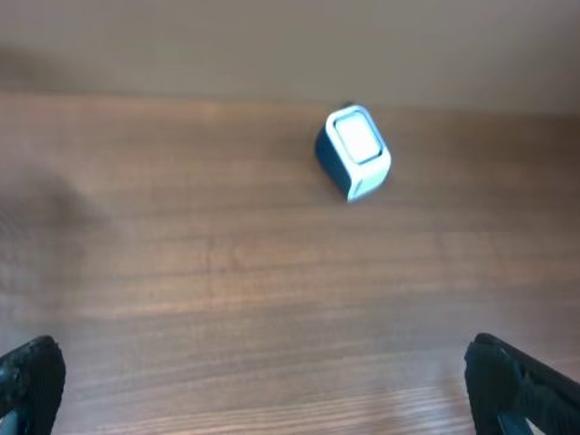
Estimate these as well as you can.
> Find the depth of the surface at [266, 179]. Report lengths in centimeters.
62.8 centimeters
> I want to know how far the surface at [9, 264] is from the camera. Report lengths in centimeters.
46.1 centimeters
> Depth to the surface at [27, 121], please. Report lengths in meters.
0.575 meters
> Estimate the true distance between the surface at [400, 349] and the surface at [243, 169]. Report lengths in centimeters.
35.0 centimeters
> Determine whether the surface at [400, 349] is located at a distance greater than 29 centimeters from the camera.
yes
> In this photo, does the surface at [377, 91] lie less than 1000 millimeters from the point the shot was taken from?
yes
